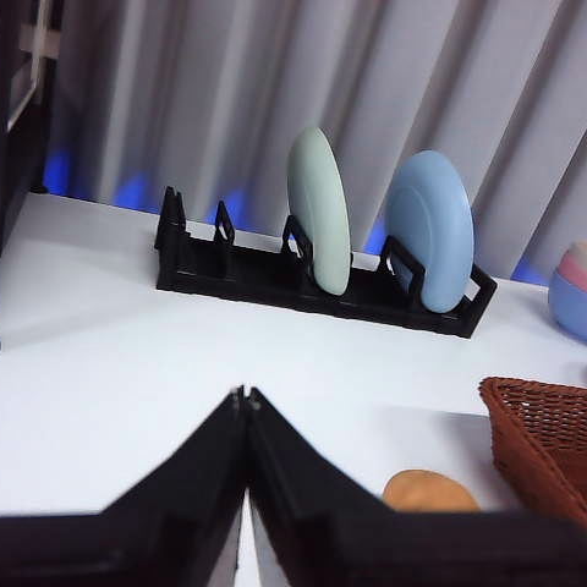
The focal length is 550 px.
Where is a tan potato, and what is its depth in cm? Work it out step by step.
Position in the image: (413, 489)
Endpoints: (384, 491), (467, 491)
Size in pixels = 467 - 384 = 83 px
Real size ≈ 5.2 cm
Distance = focal length * real size / size in pixels = 550 * 5.2 / 83 = 34.5 cm
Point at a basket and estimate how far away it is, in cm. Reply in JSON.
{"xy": [558, 434], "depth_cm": 50.3}
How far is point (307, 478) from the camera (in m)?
0.087
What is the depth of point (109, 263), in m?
0.632
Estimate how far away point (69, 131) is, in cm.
76.3
